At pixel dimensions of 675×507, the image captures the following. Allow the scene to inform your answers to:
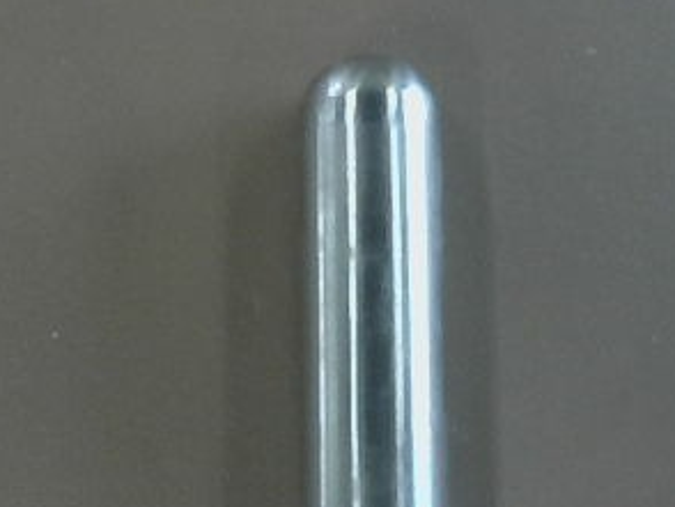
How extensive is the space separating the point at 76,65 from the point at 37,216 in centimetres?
2.7

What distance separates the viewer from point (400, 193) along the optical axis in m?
0.181

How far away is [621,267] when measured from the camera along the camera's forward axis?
0.199 meters

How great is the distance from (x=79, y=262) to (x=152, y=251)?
0.013 metres

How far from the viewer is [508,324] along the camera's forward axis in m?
0.198

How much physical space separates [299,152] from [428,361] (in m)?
0.044

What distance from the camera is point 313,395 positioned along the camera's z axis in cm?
18.5

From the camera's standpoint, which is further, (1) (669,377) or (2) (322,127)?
(1) (669,377)

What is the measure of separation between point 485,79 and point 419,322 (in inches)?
1.87

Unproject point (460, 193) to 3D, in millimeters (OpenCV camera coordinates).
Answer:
(23, -11, 196)

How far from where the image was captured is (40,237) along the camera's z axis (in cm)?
19.0

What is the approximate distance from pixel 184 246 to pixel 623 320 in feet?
0.270

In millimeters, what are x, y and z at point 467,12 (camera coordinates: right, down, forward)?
(24, -45, 194)

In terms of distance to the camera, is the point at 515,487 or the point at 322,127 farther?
the point at 515,487

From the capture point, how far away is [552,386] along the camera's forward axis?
0.199m

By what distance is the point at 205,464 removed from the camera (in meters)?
0.194

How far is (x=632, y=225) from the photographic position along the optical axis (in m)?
0.199

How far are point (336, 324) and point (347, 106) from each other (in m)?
0.037

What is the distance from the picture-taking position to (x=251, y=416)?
194 mm

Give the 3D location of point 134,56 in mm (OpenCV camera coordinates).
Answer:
(-36, -35, 190)
